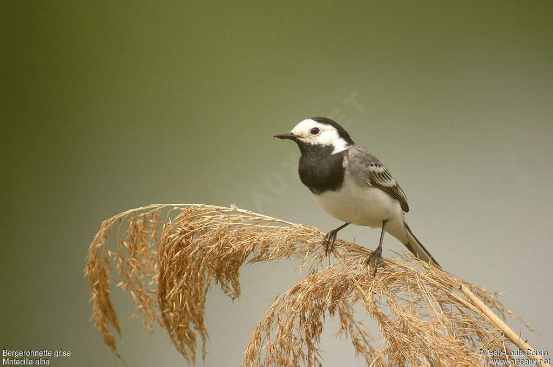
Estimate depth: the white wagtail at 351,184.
35.5 cm
